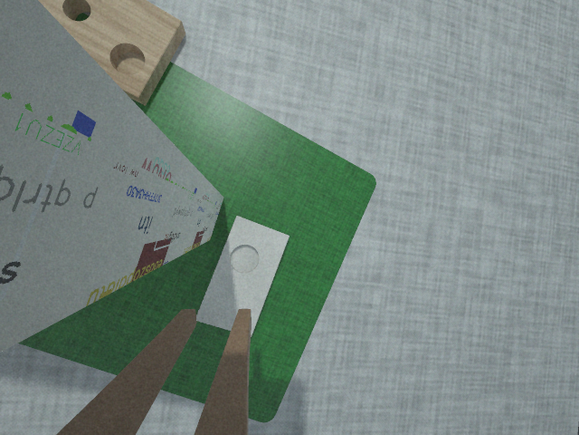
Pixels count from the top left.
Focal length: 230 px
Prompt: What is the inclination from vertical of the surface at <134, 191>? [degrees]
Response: roughly 0 deg

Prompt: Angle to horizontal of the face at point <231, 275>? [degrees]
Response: roughly 1 deg

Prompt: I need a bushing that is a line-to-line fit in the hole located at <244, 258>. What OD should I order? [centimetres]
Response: roughly 2 cm

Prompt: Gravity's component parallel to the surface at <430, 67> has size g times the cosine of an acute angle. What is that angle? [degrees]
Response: roughly 90 deg

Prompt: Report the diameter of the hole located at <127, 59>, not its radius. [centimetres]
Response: roughly 2 cm

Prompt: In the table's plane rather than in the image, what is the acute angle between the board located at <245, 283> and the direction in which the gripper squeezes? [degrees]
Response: roughly 69 deg

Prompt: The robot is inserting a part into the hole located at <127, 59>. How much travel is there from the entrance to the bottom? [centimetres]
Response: roughly 1 cm

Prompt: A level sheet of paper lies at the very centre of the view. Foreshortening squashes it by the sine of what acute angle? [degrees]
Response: roughly 79 deg

